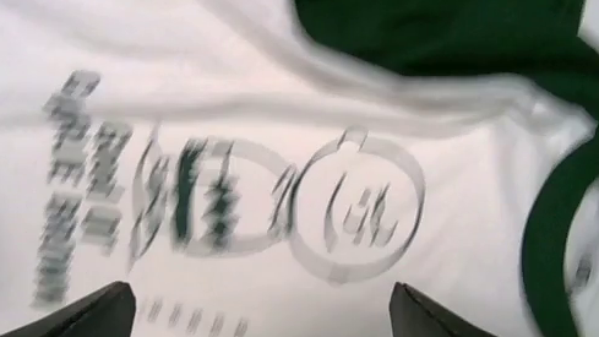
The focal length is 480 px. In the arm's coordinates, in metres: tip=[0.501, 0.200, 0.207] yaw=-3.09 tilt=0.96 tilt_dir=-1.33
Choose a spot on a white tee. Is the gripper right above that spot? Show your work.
White tee: pixel (108, 128)
Going straight down, the gripper lands at: (345, 277)
Offset right in the picture ≈ -0.186 m
Offset up in the picture ≈ 0.116 m
Picture right, in the arm's axes = (cos(yaw), sin(yaw)) = (cos(-3.09), sin(-3.09)) = (-0.999, -0.052)
Picture up, in the arm's axes = (-sin(yaw), cos(yaw)) = (0.052, -0.999)
Move = offset right × picture right + offset up × picture up = -0.186 × (-0.999, -0.052) + 0.116 × (0.052, -0.999) = (0.192, -0.106) m
New position = tip + move = (0.501, 0.200) + (0.192, -0.106) = (0.693, 0.094) m
Length of the move = √(0.192² + (-0.106)²) = 0.219 m
Lined up (within 0.02 m)? 0.219 ≥ 0.02, so no
